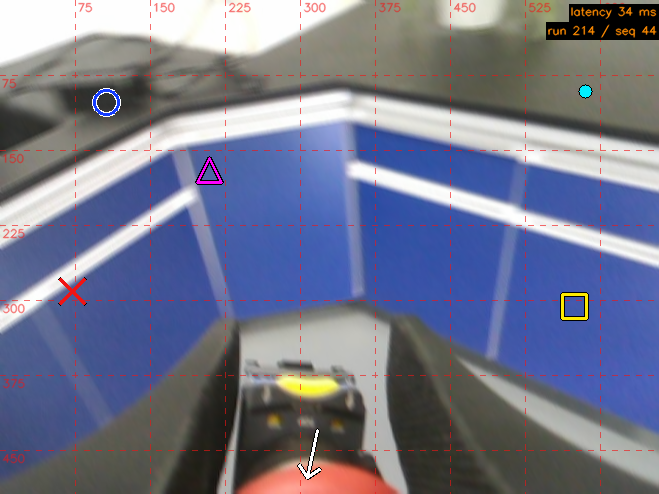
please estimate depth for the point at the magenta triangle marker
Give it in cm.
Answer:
114.4
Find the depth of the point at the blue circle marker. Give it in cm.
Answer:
104.1
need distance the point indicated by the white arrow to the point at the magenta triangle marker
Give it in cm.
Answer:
109.2
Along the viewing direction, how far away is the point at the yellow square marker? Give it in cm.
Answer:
101.0
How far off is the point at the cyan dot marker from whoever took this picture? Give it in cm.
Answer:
86.1
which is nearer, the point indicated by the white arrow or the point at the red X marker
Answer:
point indicated by the white arrow
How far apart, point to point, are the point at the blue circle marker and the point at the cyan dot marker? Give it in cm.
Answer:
89.5
